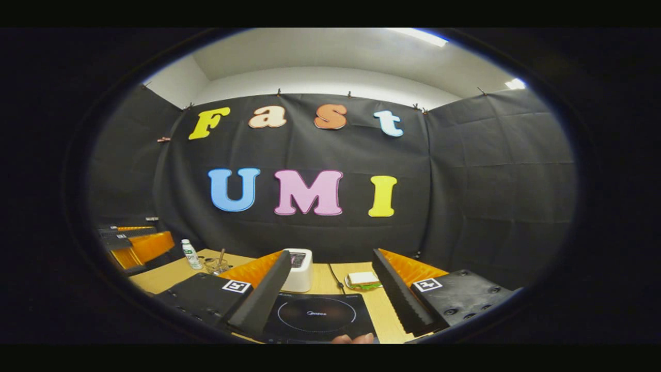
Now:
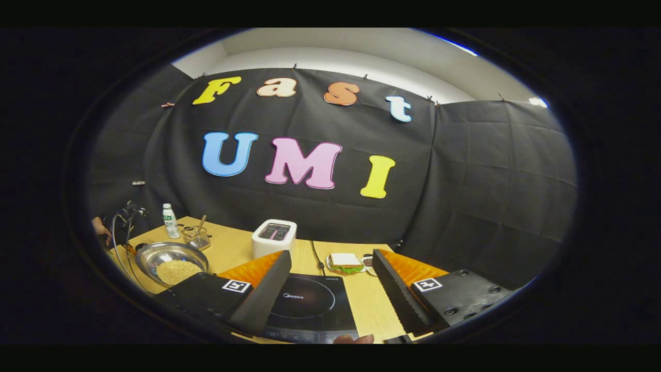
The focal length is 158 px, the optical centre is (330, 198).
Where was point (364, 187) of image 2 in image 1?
[371, 208]
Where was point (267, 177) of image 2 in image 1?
[276, 210]
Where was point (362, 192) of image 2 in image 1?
[370, 213]
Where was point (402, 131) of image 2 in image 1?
[397, 146]
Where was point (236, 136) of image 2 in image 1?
[239, 172]
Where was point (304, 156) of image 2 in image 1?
[308, 186]
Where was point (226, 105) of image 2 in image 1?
[222, 139]
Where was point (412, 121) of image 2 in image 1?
[404, 134]
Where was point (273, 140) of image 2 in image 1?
[276, 174]
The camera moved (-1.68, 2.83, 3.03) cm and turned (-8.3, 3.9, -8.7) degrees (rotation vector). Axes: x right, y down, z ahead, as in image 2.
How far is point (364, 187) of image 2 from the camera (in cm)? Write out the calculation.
Match in image 1: (371, 208)
Lens distortion: small
Without the rotation = (371, 208) rotated by (8.3, -3.9, 8.7) degrees = (359, 190)
Disparity in x = 359 - 364 = -5 px, too small to triangulate
Estimated depth ~ 78.2 cm
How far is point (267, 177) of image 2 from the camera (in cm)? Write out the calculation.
Match in image 1: (276, 210)
Lens distortion: small
Without the rotation = (276, 210) rotated by (8.3, -3.9, 8.7) degrees = (264, 178)
Disparity in x = 264 - 267 = -3 px, too small to triangulate
Estimated depth ~ 71.3 cm
